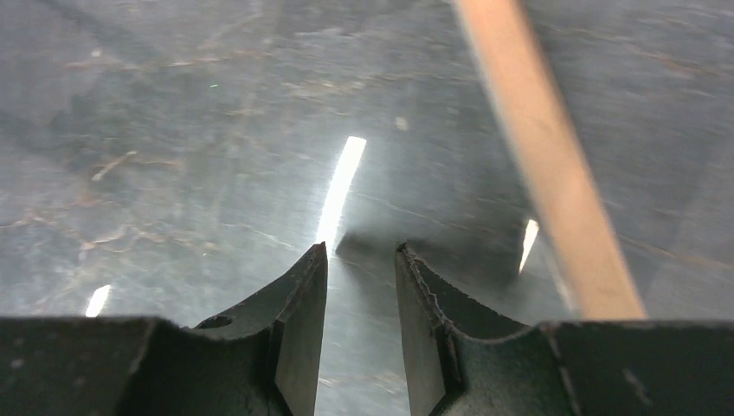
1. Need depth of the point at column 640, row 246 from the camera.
~129mm.
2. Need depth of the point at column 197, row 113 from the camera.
~178mm.
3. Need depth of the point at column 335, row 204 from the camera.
~161mm.
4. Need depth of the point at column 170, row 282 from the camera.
~192mm.
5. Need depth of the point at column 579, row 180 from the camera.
~132mm.
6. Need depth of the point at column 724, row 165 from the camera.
~120mm.
